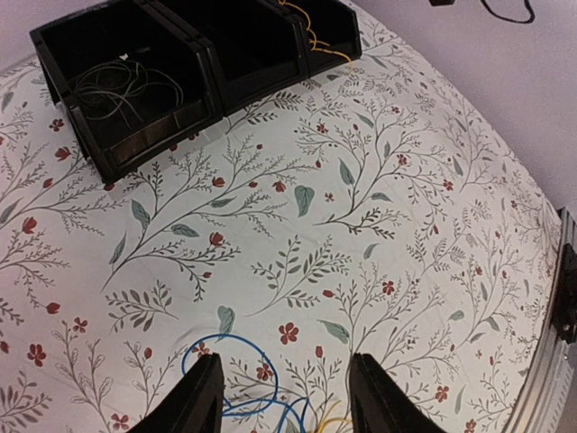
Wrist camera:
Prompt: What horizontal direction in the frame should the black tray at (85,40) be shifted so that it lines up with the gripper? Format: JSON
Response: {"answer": "right"}

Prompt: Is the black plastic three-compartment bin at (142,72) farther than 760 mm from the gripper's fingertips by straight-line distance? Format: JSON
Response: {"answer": false}

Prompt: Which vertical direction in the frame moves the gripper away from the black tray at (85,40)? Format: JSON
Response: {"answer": "down"}

